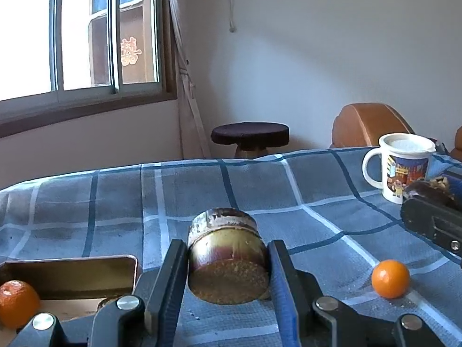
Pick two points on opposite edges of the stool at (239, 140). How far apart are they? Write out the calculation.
True size ≈ 58.7 cm
Edges: (212, 140), (288, 140)
Apparent size = 288 - 212 = 76 px
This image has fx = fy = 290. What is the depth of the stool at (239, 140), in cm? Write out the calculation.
Distance from the camera = focal length × true size / apparent size = 290 × 58.7 / 76 = 224.0 cm
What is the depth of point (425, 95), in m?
2.050
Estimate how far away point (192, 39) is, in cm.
257.1
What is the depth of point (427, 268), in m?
0.243
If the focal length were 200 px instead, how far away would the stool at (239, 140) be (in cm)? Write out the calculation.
Distance from the camera = focal length × true size / apparent size = 200 × 58.7 / 76 = 154.5 cm
